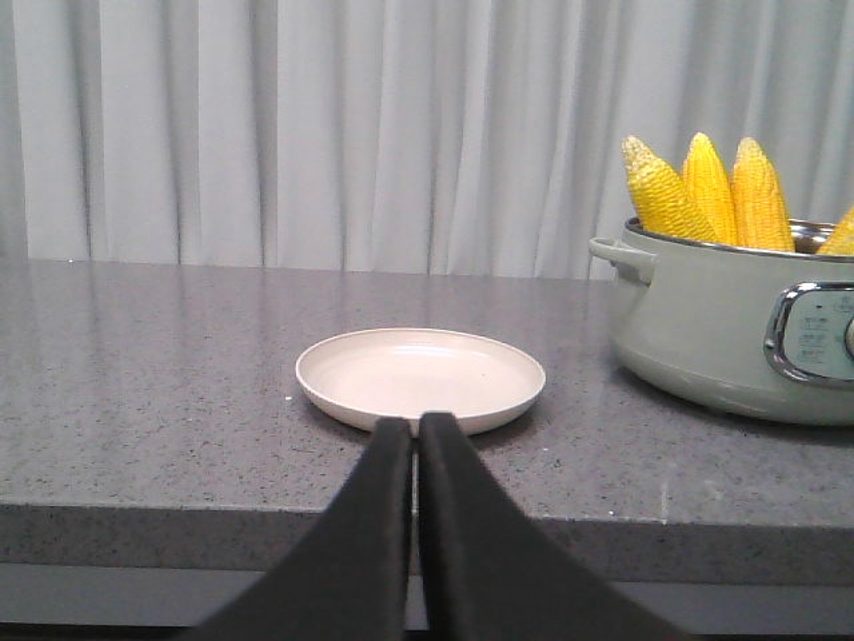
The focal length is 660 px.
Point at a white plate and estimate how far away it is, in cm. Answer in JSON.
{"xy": [368, 374], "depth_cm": 54.8}
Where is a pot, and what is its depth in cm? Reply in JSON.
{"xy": [739, 330], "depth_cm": 47.6}
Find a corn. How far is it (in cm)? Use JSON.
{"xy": [763, 227], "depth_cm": 61.3}
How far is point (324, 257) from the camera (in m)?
0.99
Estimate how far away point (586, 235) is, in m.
0.98
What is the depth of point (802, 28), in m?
0.92
